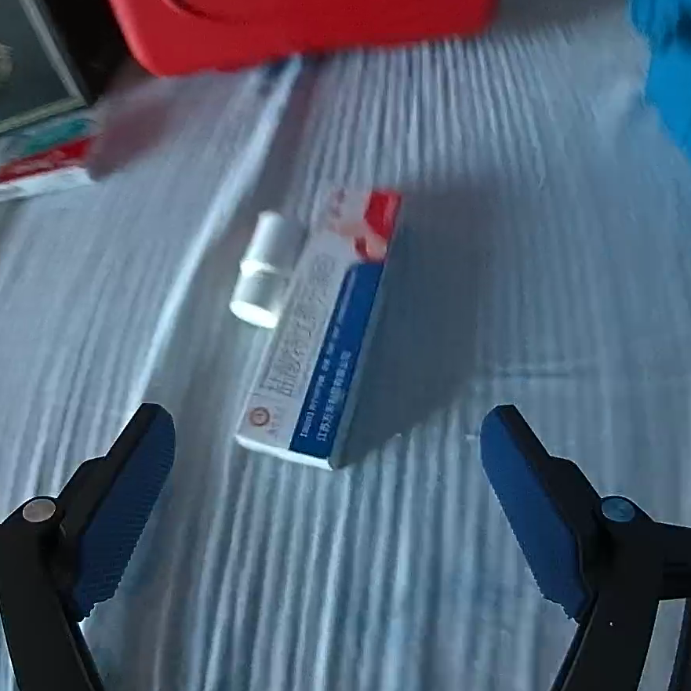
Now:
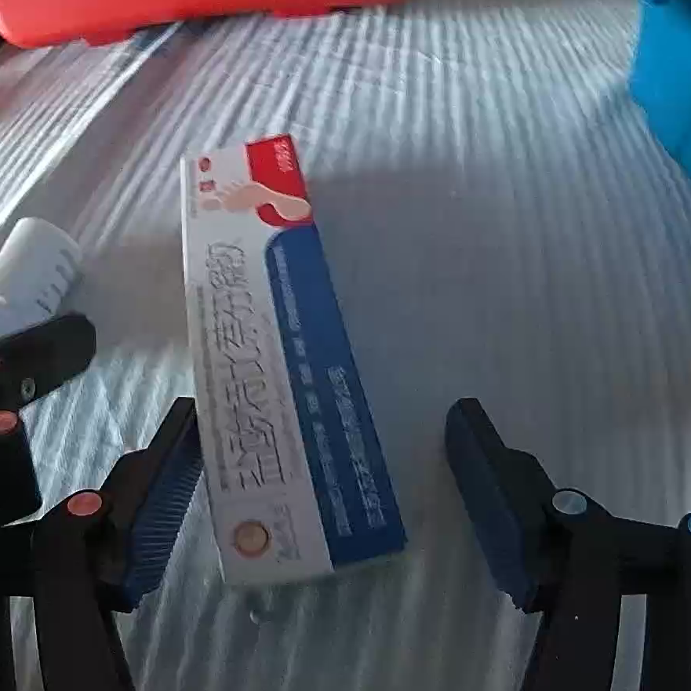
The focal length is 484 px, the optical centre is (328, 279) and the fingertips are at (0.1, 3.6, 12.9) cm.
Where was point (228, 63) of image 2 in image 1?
[357, 90]
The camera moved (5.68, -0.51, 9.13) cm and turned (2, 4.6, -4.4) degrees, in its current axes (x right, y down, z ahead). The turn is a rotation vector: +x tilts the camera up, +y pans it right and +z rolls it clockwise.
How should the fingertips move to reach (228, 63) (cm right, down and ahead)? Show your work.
In image 1: (357, 90)
Lens distortion: too large to triangulate
Estimated depth: about 23.4 cm
Right of the camera: about -5.3 cm
Down from the camera: about -11.5 cm
Offset = (right, down, depth) - fingertips = (-5.3, -11.5, 23.4) - (0.1, 3.6, 12.9) = (-5.4, -15.1, 10.5) cm
If I closed now, would that point be between the fingertips? no
